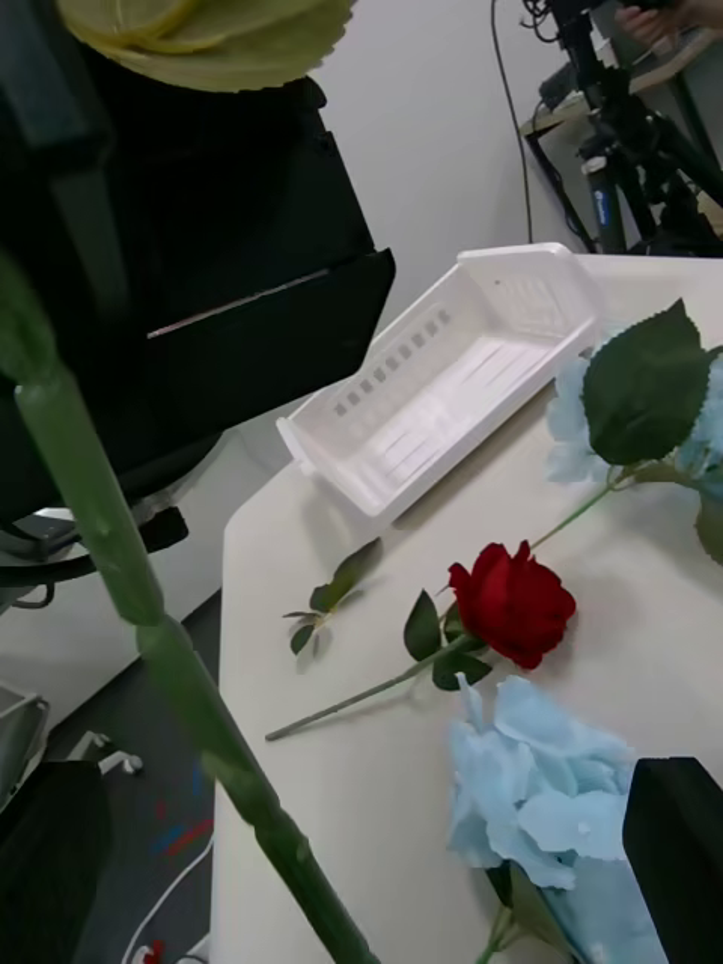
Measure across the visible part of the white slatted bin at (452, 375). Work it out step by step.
Actual size ≈ 35.3 cm
Edges: (327, 482), (572, 257)
Size in the image = √((572 - 327)² + (482 - 257)²) = 333 px
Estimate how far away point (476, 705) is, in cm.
30.5
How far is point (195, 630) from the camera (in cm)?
265.3
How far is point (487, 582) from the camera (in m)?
0.408
